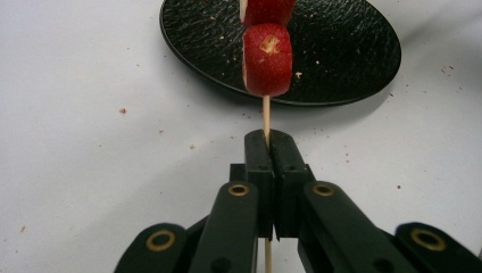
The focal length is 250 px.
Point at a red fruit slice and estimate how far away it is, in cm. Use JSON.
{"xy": [266, 43], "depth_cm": 9.1}
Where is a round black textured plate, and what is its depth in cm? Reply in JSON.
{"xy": [347, 52], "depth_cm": 21.6}
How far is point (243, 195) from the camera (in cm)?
7.1
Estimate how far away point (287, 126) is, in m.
0.18
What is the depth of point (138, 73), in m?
0.19
